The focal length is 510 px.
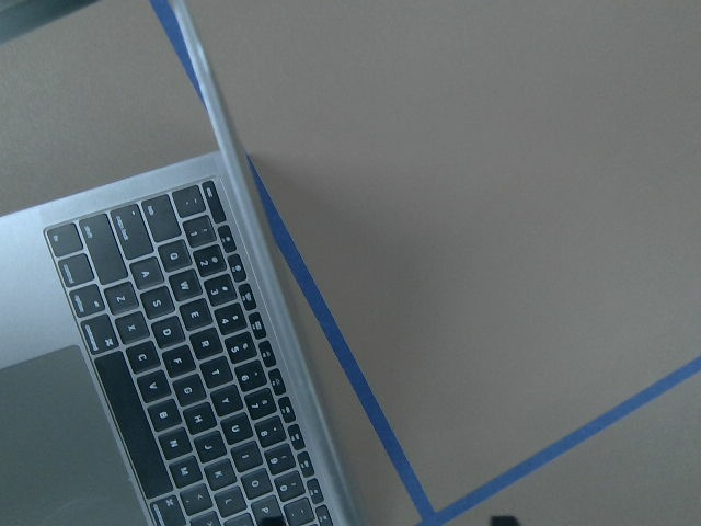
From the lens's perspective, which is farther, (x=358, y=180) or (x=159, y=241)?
(x=358, y=180)

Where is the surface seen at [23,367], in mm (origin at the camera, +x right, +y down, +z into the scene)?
(-197, 62, 306)

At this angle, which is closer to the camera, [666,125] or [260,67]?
[260,67]

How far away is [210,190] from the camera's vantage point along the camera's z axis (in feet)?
1.04

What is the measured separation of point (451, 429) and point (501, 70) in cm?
24.9

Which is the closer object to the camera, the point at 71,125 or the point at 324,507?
the point at 71,125

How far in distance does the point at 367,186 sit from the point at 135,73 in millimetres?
161

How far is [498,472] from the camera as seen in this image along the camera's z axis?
1.177 ft

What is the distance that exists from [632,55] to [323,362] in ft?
1.01

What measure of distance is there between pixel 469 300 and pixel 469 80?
15.0cm

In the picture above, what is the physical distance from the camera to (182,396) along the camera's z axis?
1.046 ft

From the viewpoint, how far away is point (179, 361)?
0.32m

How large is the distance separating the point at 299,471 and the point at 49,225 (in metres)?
0.22

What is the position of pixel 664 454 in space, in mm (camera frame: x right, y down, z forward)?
(234, 141, 377)

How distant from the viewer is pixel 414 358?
1.141 feet

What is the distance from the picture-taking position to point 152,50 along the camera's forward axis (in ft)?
1.04

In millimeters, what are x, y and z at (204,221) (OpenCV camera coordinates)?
(-91, -27, 318)

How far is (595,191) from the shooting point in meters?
0.36

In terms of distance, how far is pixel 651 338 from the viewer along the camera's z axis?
371mm

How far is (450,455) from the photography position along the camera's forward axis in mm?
354

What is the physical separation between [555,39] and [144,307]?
1.075 feet
